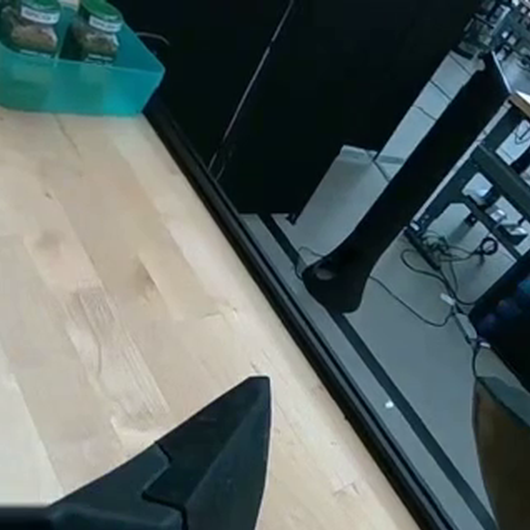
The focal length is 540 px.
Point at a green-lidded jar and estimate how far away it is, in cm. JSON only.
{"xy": [92, 44], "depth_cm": 57.2}
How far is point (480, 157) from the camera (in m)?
2.509
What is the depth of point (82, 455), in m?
0.361
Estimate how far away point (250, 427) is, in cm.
8.5
